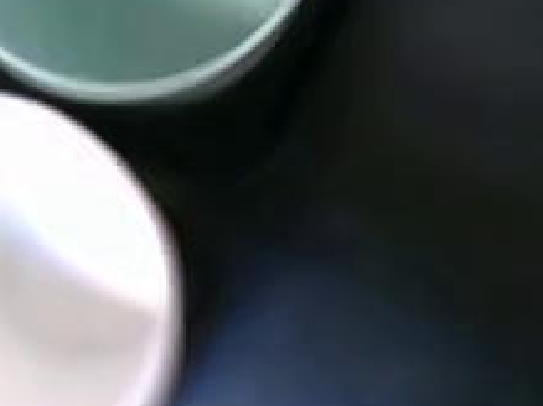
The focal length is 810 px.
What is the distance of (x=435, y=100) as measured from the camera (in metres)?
0.216

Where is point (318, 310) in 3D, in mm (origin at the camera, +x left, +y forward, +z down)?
(-12, 215, 28)

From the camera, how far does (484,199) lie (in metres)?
0.216

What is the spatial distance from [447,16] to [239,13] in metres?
0.054

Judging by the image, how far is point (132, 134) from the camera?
0.216m

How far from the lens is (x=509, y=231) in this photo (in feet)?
0.708

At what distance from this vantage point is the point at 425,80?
0.708 ft

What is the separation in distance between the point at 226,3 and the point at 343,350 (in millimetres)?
96

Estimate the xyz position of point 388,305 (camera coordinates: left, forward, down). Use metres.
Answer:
(-0.030, 0.215, 0.027)

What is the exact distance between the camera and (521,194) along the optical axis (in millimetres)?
216

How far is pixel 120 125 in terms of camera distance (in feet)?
0.709

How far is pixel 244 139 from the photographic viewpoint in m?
0.216

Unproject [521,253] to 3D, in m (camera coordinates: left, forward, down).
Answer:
(-0.064, 0.216, 0.013)

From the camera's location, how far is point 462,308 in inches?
8.48
